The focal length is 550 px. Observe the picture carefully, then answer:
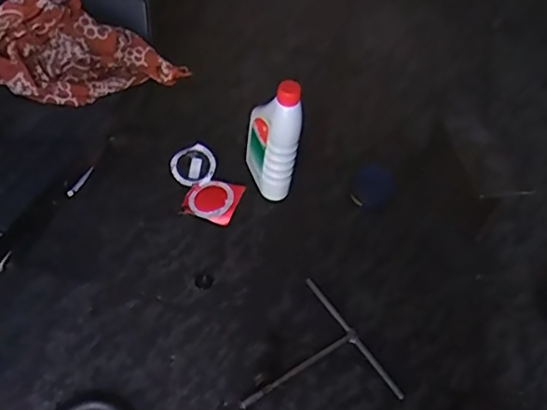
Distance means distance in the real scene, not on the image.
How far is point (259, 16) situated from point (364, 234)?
0.564 meters

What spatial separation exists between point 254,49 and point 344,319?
1.810 feet

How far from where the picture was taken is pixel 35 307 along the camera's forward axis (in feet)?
2.227

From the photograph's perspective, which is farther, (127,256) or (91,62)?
(127,256)

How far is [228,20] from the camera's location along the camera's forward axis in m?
1.096

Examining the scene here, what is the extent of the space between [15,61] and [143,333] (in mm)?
354

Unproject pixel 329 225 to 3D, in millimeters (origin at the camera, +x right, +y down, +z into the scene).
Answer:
(80, 30, 799)

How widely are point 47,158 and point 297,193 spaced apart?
1.446ft

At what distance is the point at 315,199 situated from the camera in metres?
0.827

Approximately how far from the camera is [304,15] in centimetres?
106.4

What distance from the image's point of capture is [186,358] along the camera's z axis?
668 millimetres

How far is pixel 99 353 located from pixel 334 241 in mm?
346

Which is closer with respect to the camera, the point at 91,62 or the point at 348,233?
the point at 91,62

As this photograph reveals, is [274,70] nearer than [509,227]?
No

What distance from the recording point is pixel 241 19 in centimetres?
110.7

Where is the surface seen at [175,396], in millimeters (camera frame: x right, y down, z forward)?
(-115, 224, 642)

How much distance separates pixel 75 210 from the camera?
0.750 m

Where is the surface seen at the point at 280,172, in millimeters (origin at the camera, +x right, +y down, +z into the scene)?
(9, -46, 784)

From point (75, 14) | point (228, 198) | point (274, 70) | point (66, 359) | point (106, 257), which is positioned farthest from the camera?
point (274, 70)

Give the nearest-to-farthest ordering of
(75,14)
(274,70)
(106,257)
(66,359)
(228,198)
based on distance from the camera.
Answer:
(75,14) < (66,359) < (106,257) < (228,198) < (274,70)

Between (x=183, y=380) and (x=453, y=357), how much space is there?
0.335 m

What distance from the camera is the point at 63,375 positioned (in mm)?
638

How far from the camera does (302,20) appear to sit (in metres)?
1.070
